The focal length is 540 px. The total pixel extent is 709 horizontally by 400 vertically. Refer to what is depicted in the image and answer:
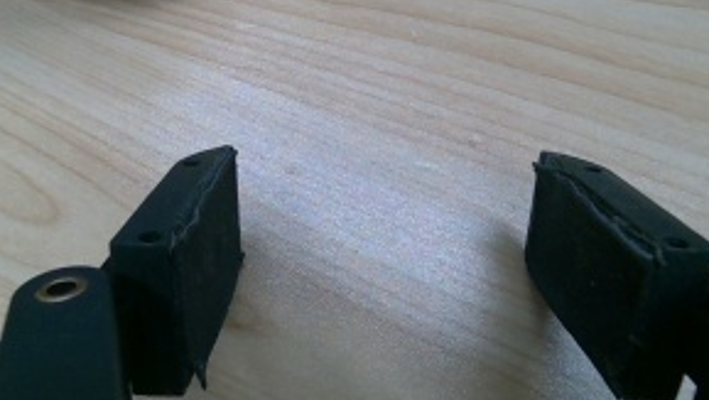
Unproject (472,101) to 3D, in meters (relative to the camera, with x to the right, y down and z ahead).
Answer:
(0.028, -0.024, 0.128)

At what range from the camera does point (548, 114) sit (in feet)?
0.415

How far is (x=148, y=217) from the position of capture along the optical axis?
0.069 meters

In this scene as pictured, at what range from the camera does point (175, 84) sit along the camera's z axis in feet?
0.418

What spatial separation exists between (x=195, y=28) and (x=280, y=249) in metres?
0.066

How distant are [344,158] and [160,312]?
0.206 feet

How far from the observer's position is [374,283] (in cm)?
10.8

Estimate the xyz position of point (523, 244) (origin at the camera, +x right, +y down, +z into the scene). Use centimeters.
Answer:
(3.5, 0.9, 11.2)

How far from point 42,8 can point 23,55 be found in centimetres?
1.6

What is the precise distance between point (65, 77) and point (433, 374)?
0.358 feet

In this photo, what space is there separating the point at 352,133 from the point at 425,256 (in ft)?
0.109

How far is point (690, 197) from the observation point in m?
0.118

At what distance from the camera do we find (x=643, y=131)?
125 mm

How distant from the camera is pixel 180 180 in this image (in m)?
0.080

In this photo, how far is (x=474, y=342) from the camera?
0.340 ft

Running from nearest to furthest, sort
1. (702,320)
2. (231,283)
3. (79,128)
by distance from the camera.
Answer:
(702,320) < (231,283) < (79,128)

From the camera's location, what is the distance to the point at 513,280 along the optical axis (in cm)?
10.9

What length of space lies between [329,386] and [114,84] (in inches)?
3.42

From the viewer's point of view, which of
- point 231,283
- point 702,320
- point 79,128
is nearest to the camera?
point 702,320

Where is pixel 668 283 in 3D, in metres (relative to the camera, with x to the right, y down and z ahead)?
(0.039, 0.010, 0.067)

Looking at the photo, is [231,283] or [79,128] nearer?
[231,283]

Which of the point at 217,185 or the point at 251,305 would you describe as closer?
the point at 217,185
